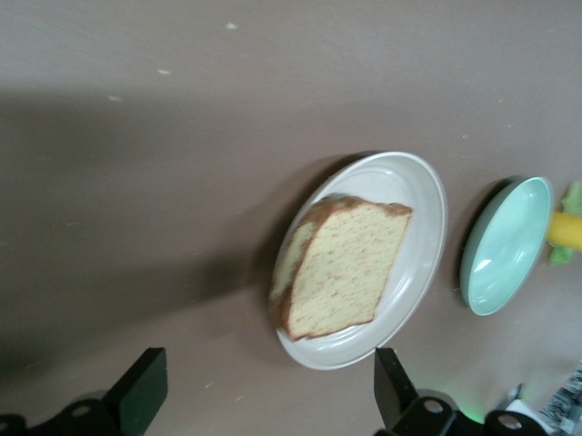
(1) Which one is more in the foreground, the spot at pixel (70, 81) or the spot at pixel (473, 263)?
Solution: spot at pixel (70, 81)
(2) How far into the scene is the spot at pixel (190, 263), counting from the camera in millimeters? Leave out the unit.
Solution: 233
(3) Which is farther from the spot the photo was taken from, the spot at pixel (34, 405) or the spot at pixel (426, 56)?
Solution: spot at pixel (426, 56)
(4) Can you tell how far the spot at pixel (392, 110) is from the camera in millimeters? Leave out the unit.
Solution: 297
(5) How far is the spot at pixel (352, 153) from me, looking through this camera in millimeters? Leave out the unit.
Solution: 285
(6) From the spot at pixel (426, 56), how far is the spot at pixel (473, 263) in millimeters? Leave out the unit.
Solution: 255
